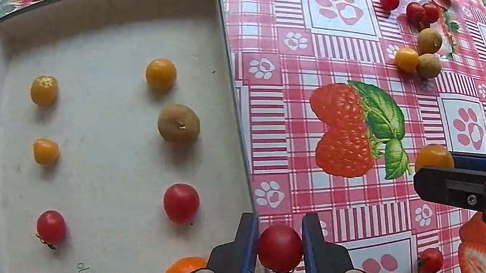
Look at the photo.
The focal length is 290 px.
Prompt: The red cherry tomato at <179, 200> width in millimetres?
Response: I'd estimate 22 millimeters.

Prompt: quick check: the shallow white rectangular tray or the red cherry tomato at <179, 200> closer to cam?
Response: It looks like the red cherry tomato is nearer.

